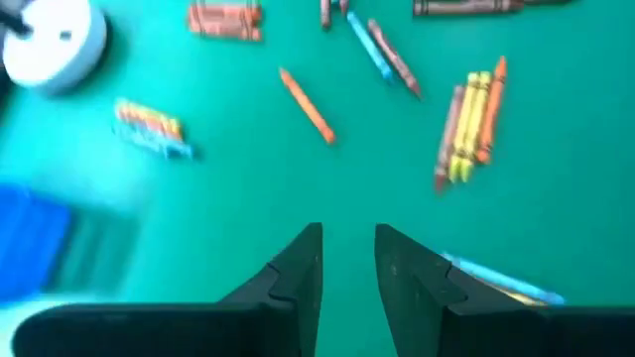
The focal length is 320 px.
1. The spot at (233, 240) from the spot at (47, 225), distance in m? Digits only.
0.185
2. Depth estimate for the spot at (176, 133), please. (Unit: m) Digits only.
0.320
3. From the camera's point of view, is the spot at (47, 225) or the spot at (98, 107) farther away?
spot at (98, 107)
